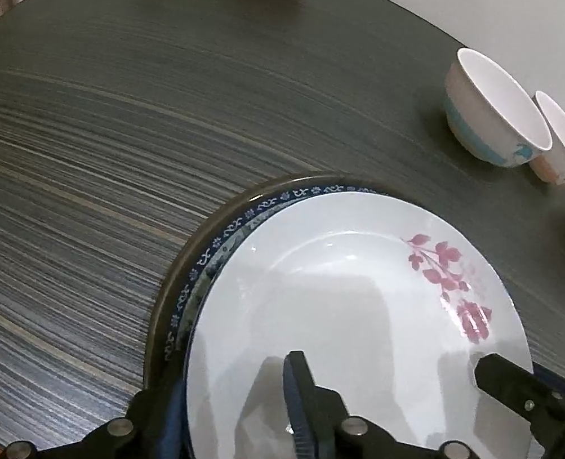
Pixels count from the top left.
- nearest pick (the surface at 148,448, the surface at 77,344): the surface at 148,448
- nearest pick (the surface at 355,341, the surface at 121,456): the surface at 121,456
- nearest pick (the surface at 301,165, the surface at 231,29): the surface at 301,165
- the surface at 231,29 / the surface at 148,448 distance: 28.8cm
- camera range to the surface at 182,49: 22.1cm
